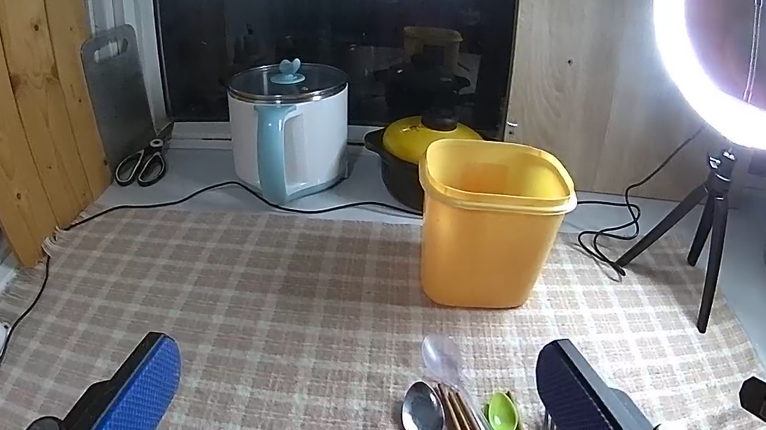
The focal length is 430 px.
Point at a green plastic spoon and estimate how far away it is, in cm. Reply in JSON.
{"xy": [502, 412], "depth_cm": 32.5}
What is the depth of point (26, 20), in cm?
39.3
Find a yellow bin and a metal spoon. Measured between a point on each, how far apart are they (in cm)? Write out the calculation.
Yellow bin: at (498, 200), depth ≈ 34.8 cm
Metal spoon: at (424, 418), depth ≈ 32.5 cm
Gap across the image ≈ 19.0 cm
Depth gap = 34.8 - 32.5 = 2.3 cm
Distance = √(gap across the image² + depth gap²) = √(19.0² + 2.3²) = 19.1 cm
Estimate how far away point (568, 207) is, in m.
0.350
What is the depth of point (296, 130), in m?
0.542
